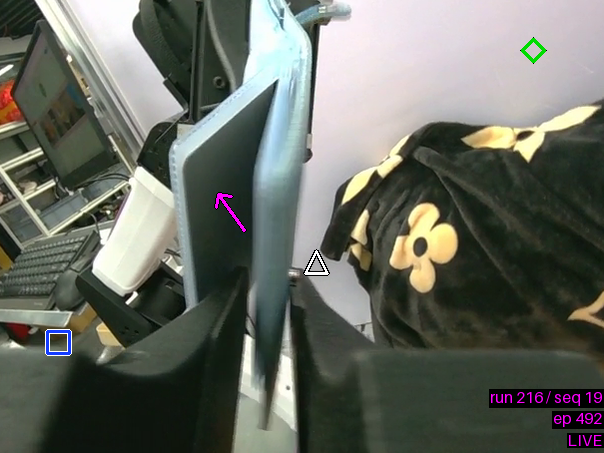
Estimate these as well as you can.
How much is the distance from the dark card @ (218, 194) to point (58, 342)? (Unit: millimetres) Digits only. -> 4165
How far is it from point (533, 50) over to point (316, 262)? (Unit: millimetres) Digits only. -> 464
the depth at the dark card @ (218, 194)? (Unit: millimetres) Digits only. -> 119
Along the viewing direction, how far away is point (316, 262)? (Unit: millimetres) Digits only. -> 792
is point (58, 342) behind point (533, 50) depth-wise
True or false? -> true
